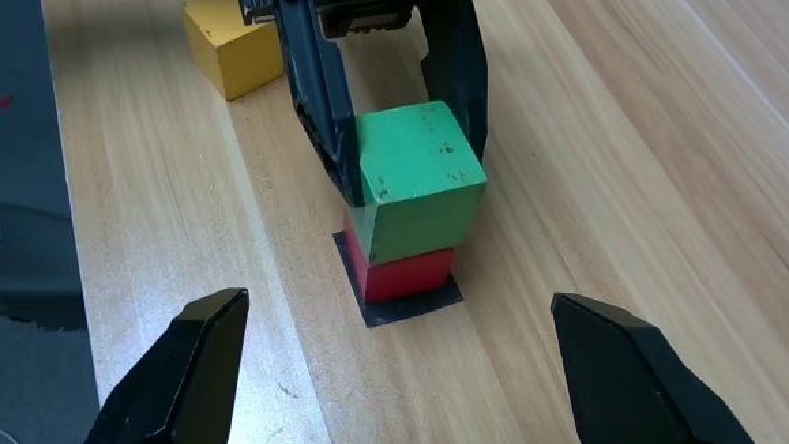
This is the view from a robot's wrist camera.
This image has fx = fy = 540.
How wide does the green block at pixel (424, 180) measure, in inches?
1.7in

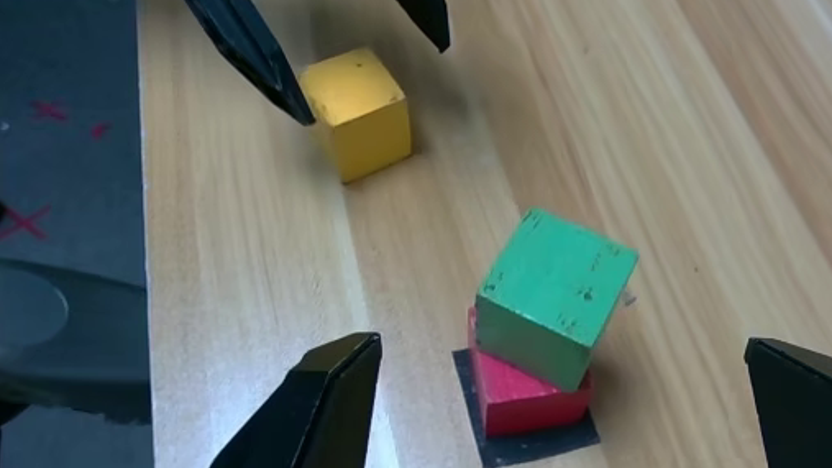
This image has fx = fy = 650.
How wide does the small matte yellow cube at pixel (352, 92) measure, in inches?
1.6in

